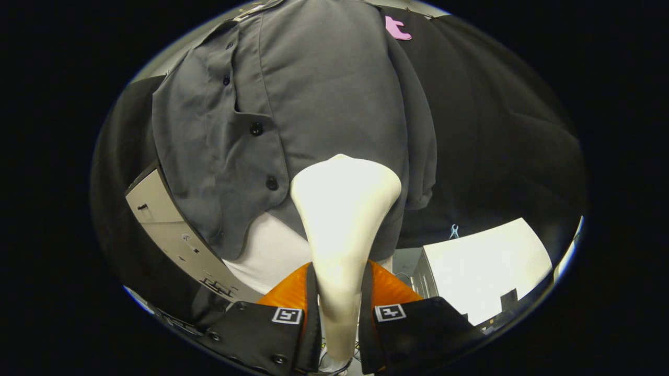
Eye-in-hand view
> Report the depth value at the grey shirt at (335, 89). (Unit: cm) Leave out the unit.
15.1
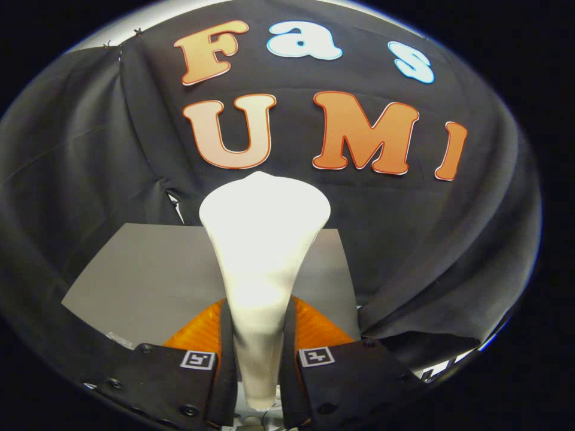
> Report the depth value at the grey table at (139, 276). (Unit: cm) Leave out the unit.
28.8
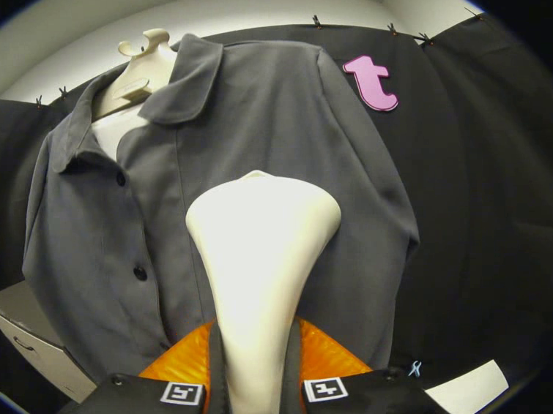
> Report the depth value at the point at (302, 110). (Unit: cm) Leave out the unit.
20.0
